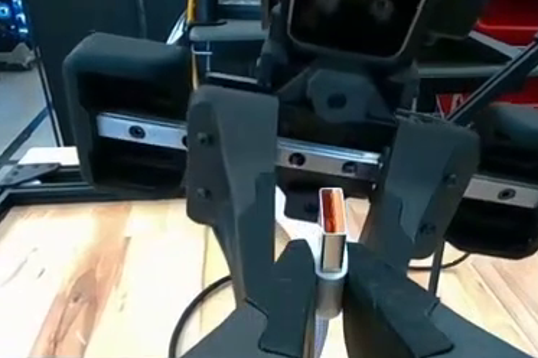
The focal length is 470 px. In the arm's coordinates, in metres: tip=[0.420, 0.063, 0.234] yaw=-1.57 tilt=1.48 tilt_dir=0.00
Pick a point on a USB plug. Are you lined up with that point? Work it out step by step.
USB plug: at (331, 225)
Going straight down, the gripper lands at: (327, 262)
Error right in the picture ≈ 0.000 m
Error up in the picture ≈ -0.005 m (as if seen from straight overhead; perspective puts the point's pixel above the landing spot)
Picture right, in the arm's axes = (cos(yaw), sin(yaw)) = (cos(-1.57), sin(-1.57)) = (0.001, -1.000)
Picture up, in the arm's axes = (-sin(yaw), cos(yaw)) = (1.000, 0.001)
Move = error right × picture right + error up × picture up = 0.000 × (0.001, -1.000) + (-0.005) × (1.000, 0.001) = (-0.005, 0.000) m
New position = tip + move = (0.420, 0.063) + (-0.005, 0.000) = (0.415, 0.063) m
Distance to move = √((-0.005)² + 0.000²) = 0.005 m
Lined up (within 0.02 m)? 0.005 < 0.02, so yes
